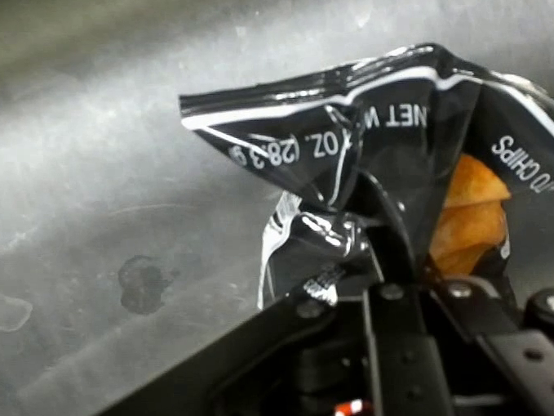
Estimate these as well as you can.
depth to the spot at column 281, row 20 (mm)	195
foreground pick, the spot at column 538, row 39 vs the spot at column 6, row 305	spot at column 538, row 39
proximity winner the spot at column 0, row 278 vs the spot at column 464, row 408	spot at column 464, row 408
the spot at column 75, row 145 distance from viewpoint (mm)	215
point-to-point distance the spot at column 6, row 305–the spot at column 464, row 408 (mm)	196
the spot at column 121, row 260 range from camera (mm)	227
